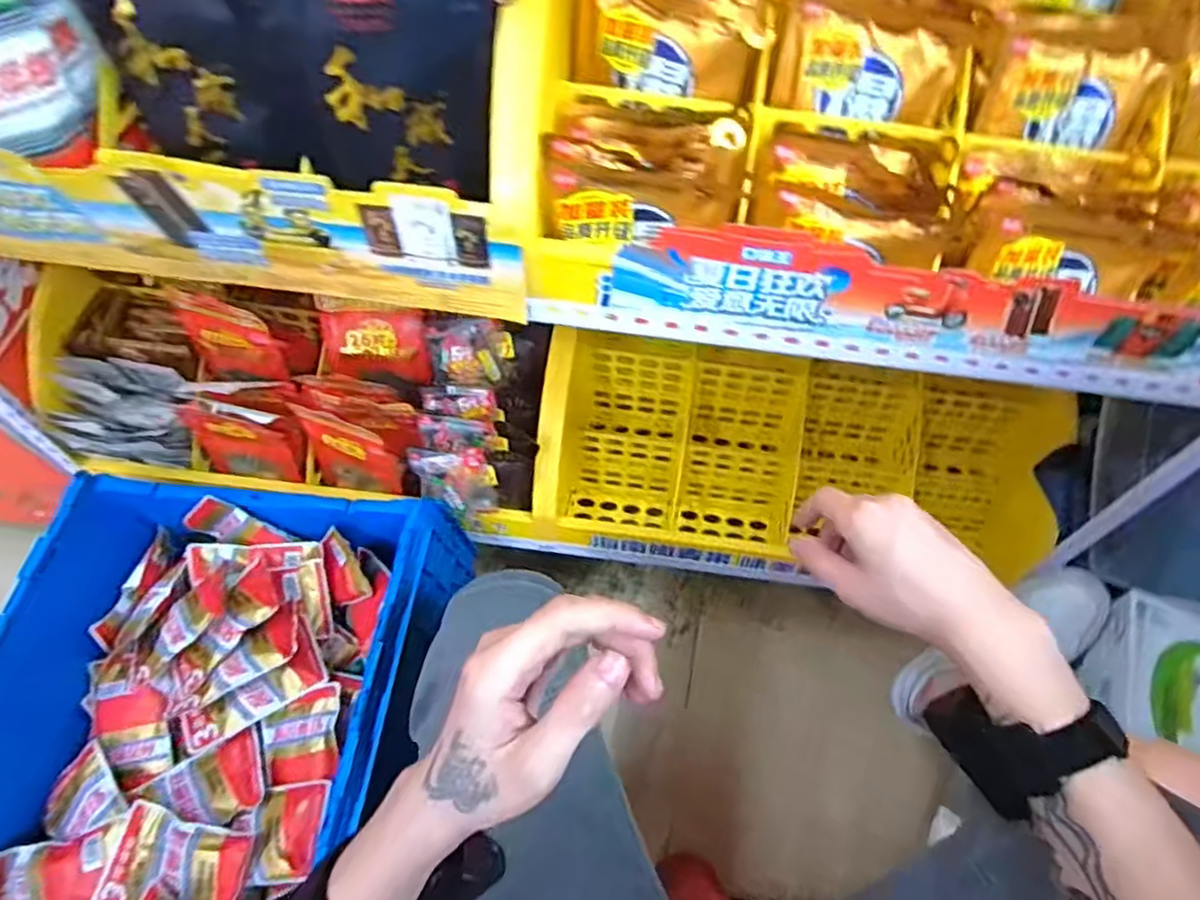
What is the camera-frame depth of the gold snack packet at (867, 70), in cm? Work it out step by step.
Edge pixels: (778, 47), (958, 86)
Actual span parallel to the image plane: about 14.2 cm
Span in the image = sqrt((958 - 778)^2 + (86 - 47)^2) = 184 px
Focal length: about 680 px
Depth = focal length * actual span / span in the image = 680 * 14.2 / 184 = 52.5 cm
